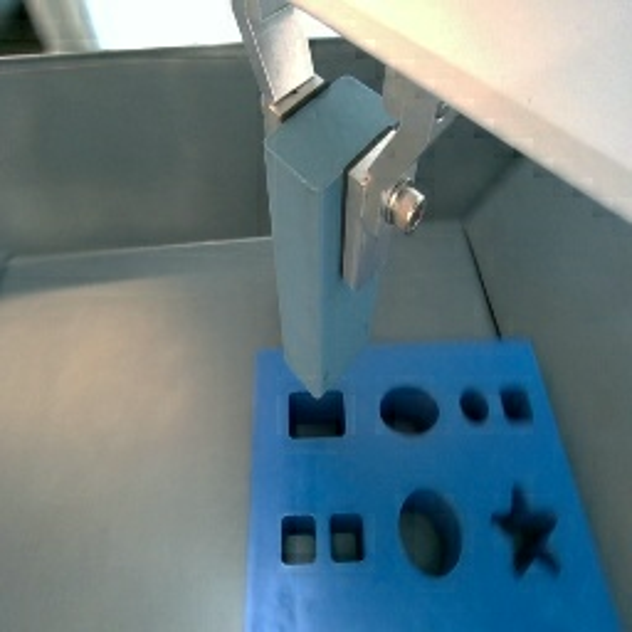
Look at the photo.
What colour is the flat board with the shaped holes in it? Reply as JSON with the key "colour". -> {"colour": "blue"}
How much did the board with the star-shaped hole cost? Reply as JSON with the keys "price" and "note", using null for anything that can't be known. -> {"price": null, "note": "The photo doesn't show what the board cost, so I can't tell."}
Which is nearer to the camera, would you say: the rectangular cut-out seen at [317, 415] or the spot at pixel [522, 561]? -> spot at pixel [522, 561]
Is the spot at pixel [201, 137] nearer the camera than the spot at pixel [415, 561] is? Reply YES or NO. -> NO
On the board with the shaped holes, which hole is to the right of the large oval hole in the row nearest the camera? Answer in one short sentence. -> The star-shaped hole is to the right of the large oval hole.
